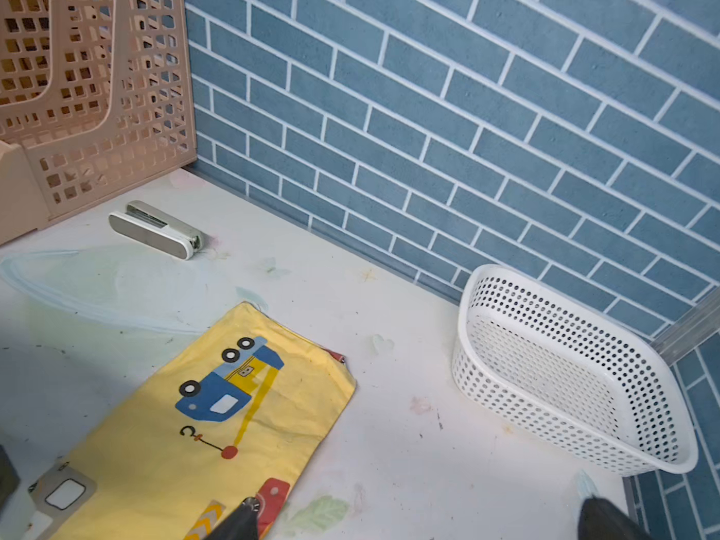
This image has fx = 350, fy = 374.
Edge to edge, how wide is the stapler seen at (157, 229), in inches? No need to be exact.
2 inches.

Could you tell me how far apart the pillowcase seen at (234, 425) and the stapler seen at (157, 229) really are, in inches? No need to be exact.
11 inches.

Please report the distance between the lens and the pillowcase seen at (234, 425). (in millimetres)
362 millimetres.

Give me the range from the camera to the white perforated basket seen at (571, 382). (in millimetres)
588 millimetres.

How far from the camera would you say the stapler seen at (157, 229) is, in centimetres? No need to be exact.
46 centimetres.

